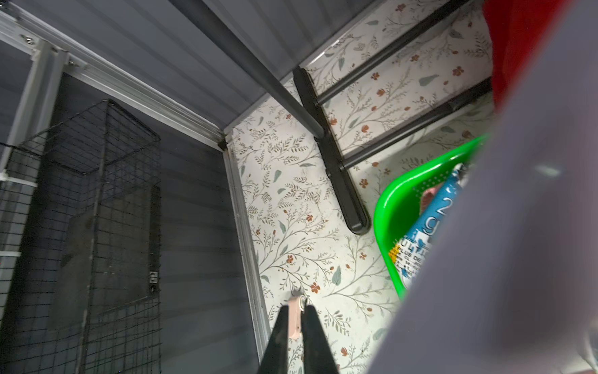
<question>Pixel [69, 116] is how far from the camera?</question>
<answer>approx. 40 centimeters</answer>
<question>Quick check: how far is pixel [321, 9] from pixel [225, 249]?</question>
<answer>approx. 58 centimeters</answer>
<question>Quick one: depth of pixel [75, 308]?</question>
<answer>approx. 26 centimeters</answer>
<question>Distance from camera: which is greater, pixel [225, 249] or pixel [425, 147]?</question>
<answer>pixel [225, 249]</answer>
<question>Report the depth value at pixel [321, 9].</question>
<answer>approx. 52 centimeters</answer>
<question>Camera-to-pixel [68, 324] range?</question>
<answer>approx. 26 centimeters</answer>
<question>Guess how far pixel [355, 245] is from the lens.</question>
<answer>approx. 41 centimeters</answer>
